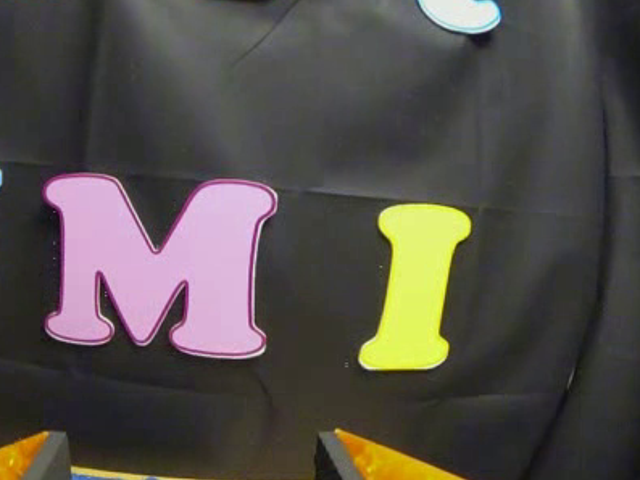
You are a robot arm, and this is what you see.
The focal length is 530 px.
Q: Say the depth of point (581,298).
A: 0.903 m.
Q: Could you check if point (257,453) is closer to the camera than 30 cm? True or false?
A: False.
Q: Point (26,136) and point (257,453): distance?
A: 0.713 m.
